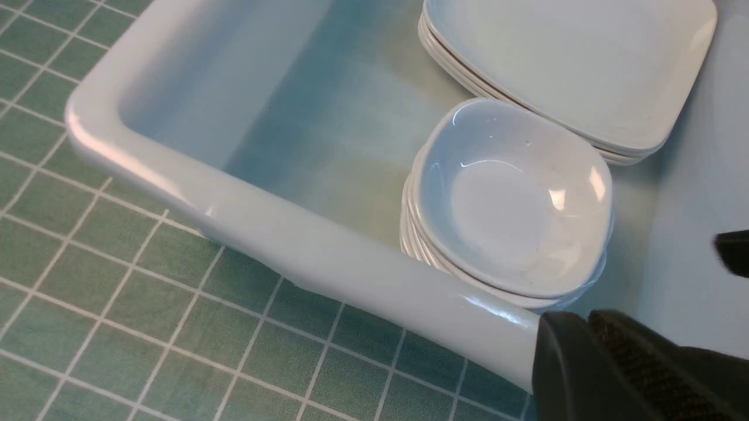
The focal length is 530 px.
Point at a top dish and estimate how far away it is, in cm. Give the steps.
Position in the image: (508, 199)
Edges: (419, 155), (605, 243)
Span in pixels = √((605 − 419)² + (243 − 155)²) = 206 px
Actual span ≈ 12.9 cm
Depth = focal length × actual span / span in pixels = 530 × 12.9 / 206 = 33.2 cm
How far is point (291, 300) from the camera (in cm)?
37.2
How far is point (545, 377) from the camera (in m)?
0.11
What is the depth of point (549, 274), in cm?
33.1
